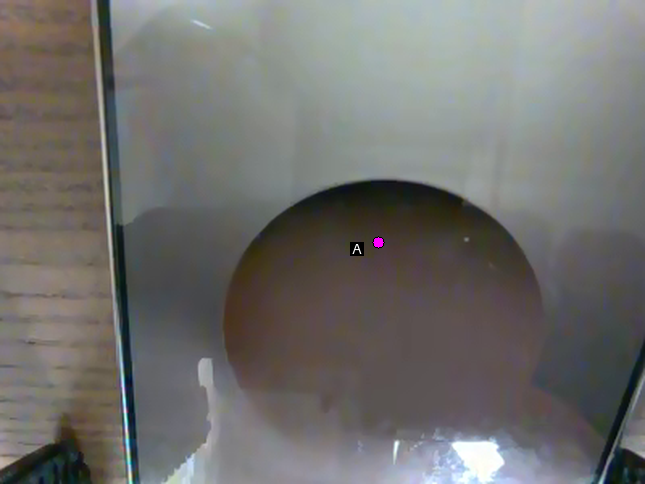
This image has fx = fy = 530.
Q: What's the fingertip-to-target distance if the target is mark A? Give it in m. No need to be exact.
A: 0.05 m
